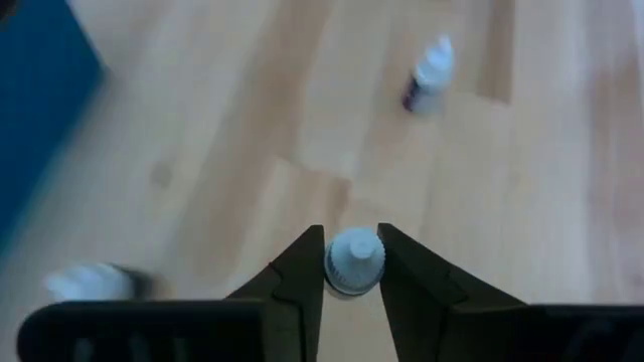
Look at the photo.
To get to the tiny white-capped bottle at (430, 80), which way along the depth axis does the white cap at (354, 257) move, closer to the camera or farther from it?
Answer:
farther
Determine whether the white cap at (354, 257) is down or up from the tiny white-capped bottle in the image.
Answer:
down
